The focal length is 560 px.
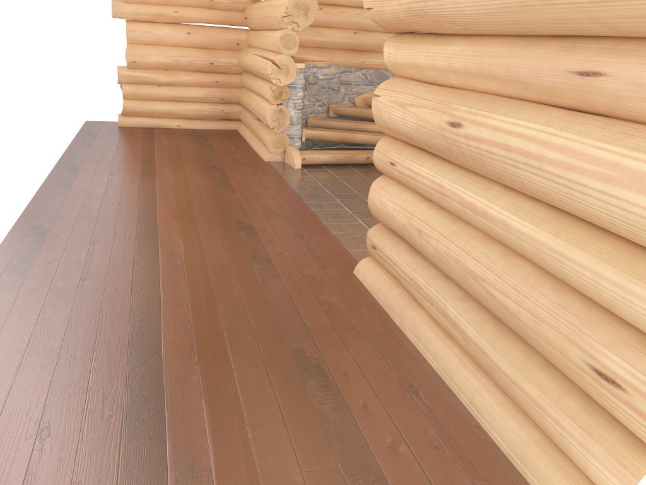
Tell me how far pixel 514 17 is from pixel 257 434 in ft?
7.92

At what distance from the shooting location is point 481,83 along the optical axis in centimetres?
323

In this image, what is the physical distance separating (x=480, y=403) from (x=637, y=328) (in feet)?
3.40

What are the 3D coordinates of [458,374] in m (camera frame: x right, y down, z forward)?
(0.79, 0.76, 3.24)

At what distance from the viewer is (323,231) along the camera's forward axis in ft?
19.0

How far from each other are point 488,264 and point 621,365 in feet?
3.18

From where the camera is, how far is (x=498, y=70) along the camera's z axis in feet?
9.84

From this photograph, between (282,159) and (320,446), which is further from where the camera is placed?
(282,159)

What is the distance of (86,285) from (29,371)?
1163mm

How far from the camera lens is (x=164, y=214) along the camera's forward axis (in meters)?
5.98

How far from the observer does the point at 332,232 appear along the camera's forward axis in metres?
5.78

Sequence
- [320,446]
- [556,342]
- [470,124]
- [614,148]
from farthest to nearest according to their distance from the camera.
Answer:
1. [470,124]
2. [320,446]
3. [556,342]
4. [614,148]

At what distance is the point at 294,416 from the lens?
115 inches

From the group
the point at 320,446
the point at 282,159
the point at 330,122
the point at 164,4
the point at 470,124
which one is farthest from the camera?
the point at 164,4

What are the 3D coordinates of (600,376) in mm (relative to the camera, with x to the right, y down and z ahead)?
(1101, 531, 2216)

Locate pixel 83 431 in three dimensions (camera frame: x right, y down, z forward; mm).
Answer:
(-1163, 915, 2717)

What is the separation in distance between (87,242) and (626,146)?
174 inches

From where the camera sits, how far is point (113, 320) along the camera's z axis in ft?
12.3

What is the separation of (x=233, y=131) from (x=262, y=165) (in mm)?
3135

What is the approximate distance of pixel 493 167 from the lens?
2.93 meters

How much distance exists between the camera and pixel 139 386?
3.08 meters

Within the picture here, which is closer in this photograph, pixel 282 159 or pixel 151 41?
pixel 282 159

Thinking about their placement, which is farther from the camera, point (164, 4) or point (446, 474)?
point (164, 4)
